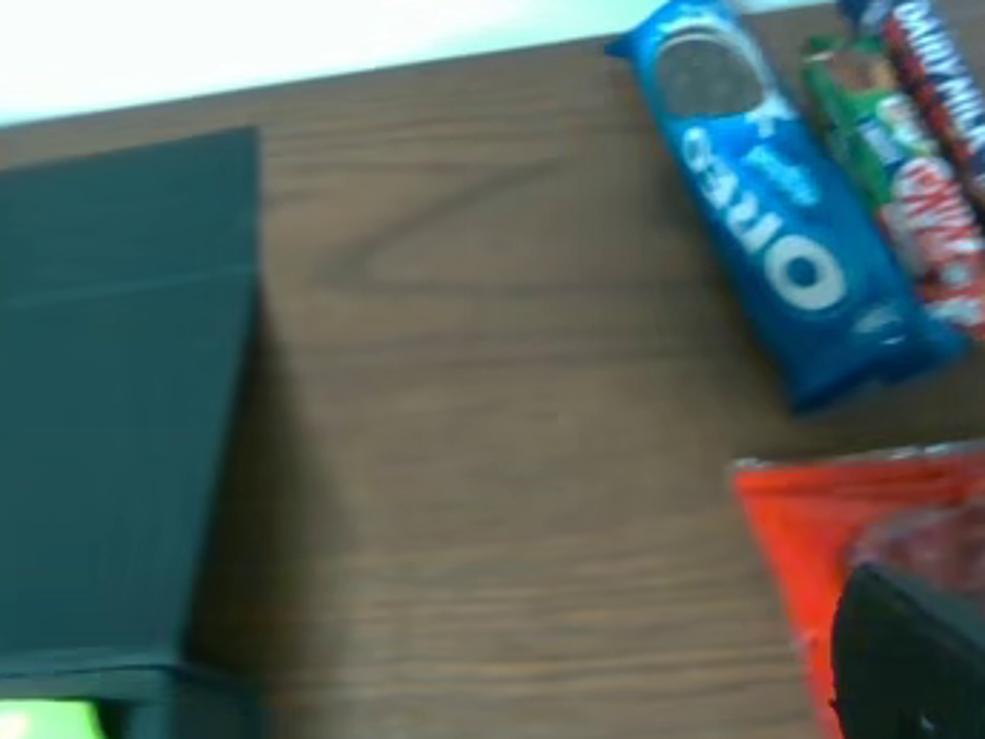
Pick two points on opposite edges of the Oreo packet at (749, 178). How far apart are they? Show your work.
Real size ≈ 16.7 cm
Endpoints: (644, 21), (886, 383)
Size in pixels = sqrt((886 - 644)^2 + (383 - 21)^2) = 435 px
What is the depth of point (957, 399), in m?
0.32
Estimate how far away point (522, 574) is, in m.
0.32
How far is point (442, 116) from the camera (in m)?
0.42
